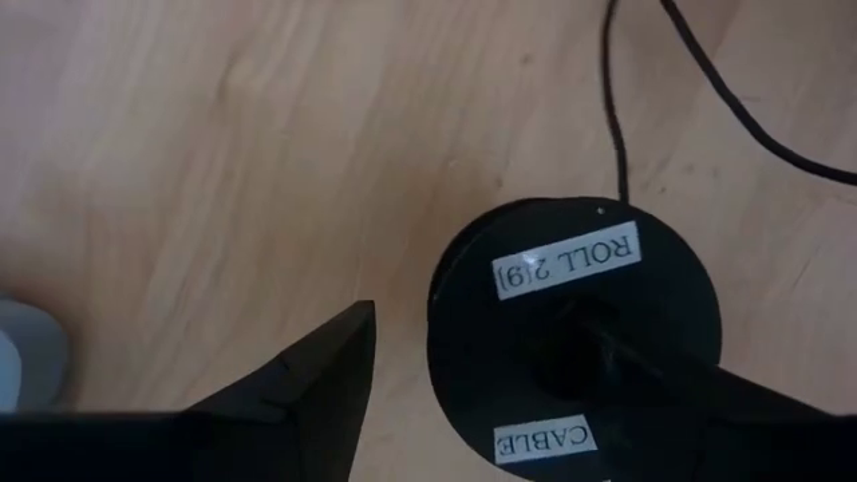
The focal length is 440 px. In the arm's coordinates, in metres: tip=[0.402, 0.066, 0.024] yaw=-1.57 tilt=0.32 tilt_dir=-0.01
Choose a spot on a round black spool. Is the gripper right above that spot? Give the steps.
Round black spool: pixel (576, 328)
Going straight down, the gripper lands at: (471, 320)
Offset right in the picture ~ 0.022 m
Offset up in the picture ~ 0.001 m
Picture right, in the arm's axes = (cos(yaw), sin(yaw)) = (cos(-1.57), sin(-1.57)) = (0.001, -1.000)
Picture up, in the arm's axes = (-sin(yaw), cos(yaw)) = (1.000, 0.001)
Move = offset right * picture right + offset up * picture up = 0.022 * (0.001, -1.000) + 0.001 * (1.000, 0.001) = (0.001, -0.022) m
New position = tip + move = (0.402, 0.066) + (0.001, -0.022) = (0.403, 0.044) m
Distance to move = sqrt(0.001**2 + (-0.022)**2) = 0.022 m
Lined up (within 0.02 m)? 0.022 >= 0.02, so no
